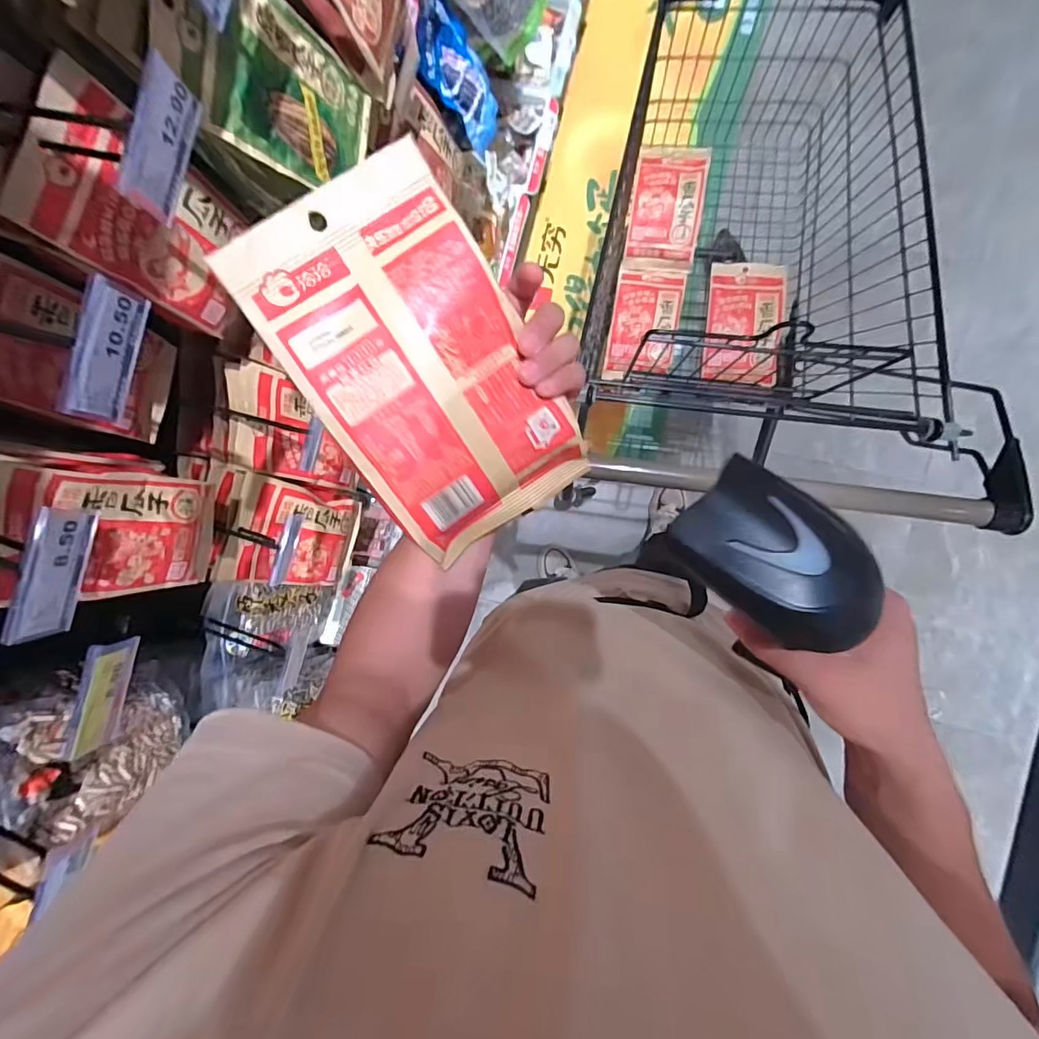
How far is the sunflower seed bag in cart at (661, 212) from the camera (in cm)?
90.0
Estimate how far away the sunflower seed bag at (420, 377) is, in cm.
30.6
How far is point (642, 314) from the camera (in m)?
0.91
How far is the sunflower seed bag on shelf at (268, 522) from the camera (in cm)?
79.3
